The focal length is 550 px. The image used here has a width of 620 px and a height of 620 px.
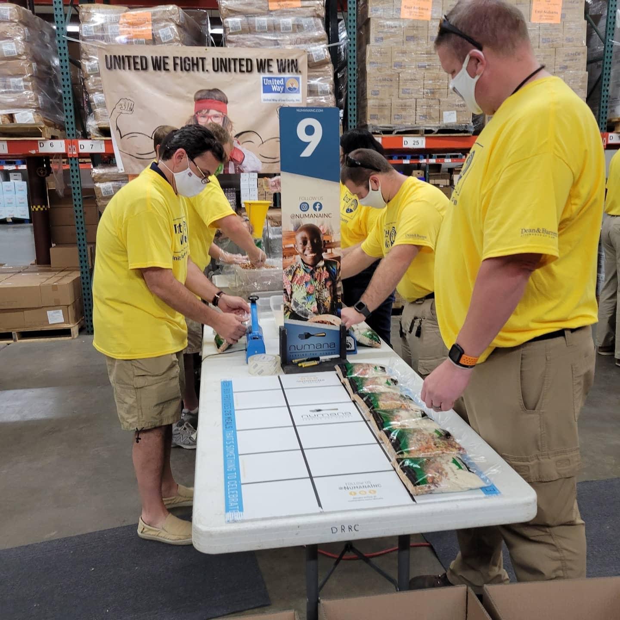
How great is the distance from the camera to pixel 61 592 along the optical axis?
2111mm

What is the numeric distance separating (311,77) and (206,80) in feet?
3.14

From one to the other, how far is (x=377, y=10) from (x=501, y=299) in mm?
4532

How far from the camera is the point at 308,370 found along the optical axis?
190 centimetres

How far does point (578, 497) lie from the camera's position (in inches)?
106

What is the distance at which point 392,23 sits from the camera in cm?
489

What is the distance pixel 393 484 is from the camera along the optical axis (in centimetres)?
117

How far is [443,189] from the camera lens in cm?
590

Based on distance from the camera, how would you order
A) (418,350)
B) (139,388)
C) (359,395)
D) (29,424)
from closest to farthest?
(359,395) → (139,388) → (418,350) → (29,424)

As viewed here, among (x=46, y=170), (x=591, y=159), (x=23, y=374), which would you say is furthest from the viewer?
(x=46, y=170)

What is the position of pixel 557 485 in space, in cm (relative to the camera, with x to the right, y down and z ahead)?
(62, 44, 138)

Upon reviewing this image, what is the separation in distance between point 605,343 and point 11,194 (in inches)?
612

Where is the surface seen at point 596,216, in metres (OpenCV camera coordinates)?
(0.67, -0.22, 1.28)

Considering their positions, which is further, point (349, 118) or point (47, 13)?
point (47, 13)

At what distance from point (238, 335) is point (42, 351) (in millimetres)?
3661

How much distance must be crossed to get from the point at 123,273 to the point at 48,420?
213 centimetres

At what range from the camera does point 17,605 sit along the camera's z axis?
2.05 metres

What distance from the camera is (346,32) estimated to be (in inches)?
206

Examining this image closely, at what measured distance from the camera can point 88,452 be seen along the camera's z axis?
3246 millimetres

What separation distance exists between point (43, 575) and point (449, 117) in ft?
15.5

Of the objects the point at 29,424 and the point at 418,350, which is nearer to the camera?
the point at 418,350

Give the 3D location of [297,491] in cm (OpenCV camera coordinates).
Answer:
(-3, 38, 115)

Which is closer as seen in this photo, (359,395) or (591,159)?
(591,159)
